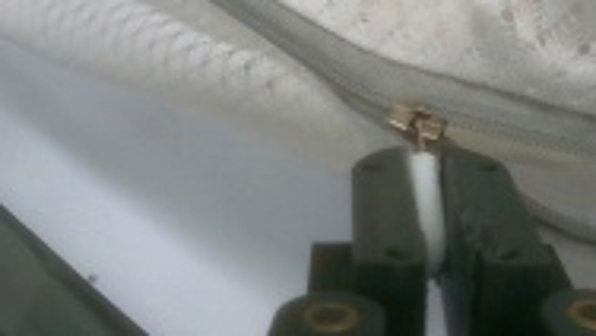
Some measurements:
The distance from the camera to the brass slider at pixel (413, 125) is 10.4 cm.
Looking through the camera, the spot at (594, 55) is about 8.4 cm away.
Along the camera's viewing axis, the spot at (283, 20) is 10.3 cm out.
